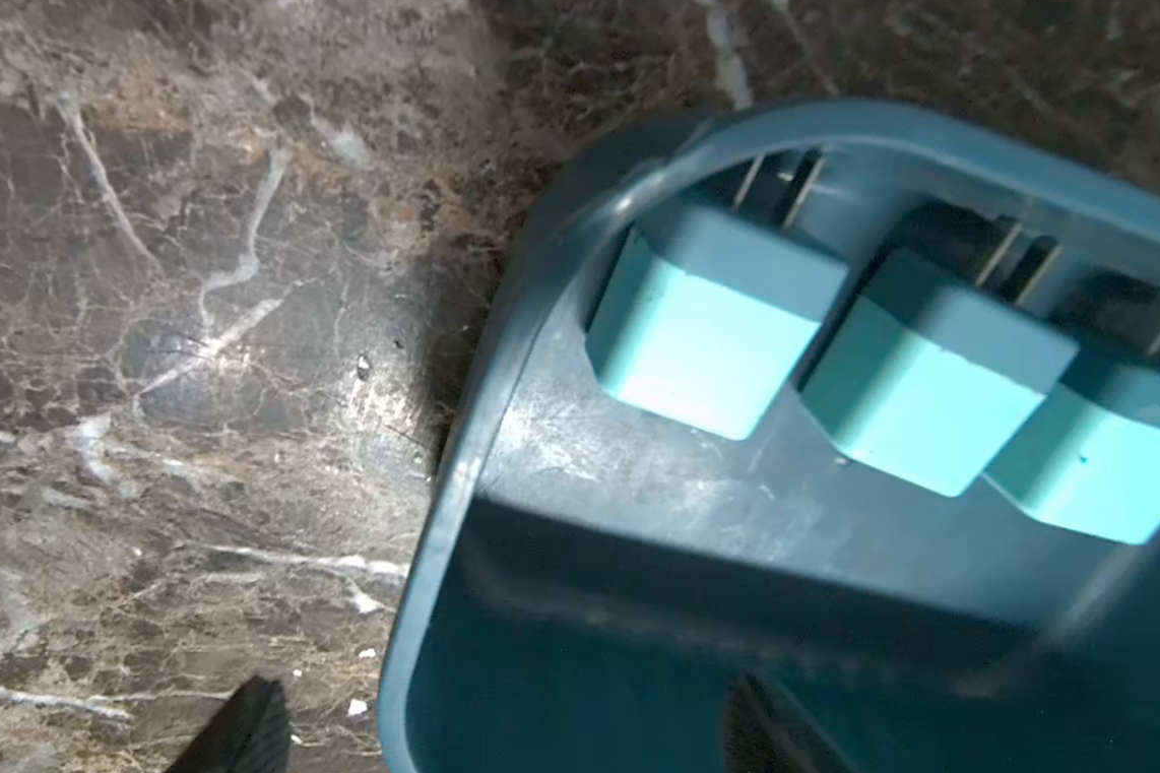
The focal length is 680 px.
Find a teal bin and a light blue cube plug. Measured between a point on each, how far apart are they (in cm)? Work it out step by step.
Teal bin: pixel (1111, 718), depth ≈ 20.6 cm
Light blue cube plug: pixel (718, 299), depth ≈ 14.1 cm
Offset across the image ≈ 18.3 cm
Depth offset = 20.6 - 14.1 = 6.5 cm
Distance = √(offset across the image² + depth offset²) = √(18.3² + 6.5²) = 19.4 cm
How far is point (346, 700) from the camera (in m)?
0.219
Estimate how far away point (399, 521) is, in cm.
19.3
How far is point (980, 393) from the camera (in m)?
0.154
